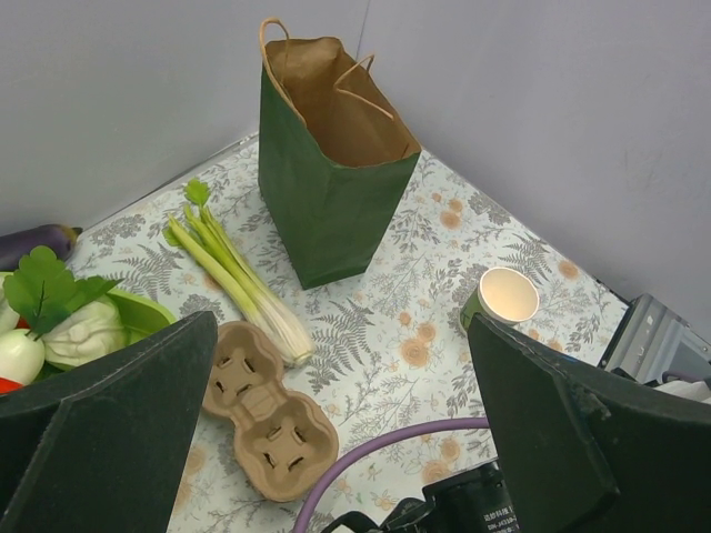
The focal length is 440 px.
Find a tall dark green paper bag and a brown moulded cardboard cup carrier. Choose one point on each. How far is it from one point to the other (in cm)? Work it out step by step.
Tall dark green paper bag: pixel (347, 204), depth ≈ 51.3 cm
Brown moulded cardboard cup carrier: pixel (284, 435), depth ≈ 52.8 cm
Offset in the image plane ≈ 28.8 cm
Depth offset = 52.8 − 51.3 = 1.5 cm
Straight-line distance = √(offset in the image plane² + depth offset²) = √(28.8² + 1.5²) = 28.8 cm
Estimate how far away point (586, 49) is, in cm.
64.2
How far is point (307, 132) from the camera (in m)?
0.471
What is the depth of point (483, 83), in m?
0.777
